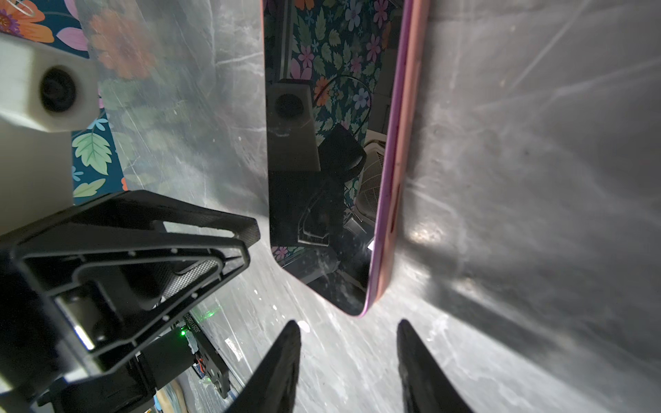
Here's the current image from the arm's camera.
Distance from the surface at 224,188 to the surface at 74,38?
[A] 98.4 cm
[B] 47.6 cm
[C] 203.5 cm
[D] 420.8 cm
B

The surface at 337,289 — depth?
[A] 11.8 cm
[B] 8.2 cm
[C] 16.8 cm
A

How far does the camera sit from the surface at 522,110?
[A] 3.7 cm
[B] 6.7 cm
B

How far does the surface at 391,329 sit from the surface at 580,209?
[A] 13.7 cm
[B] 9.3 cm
B

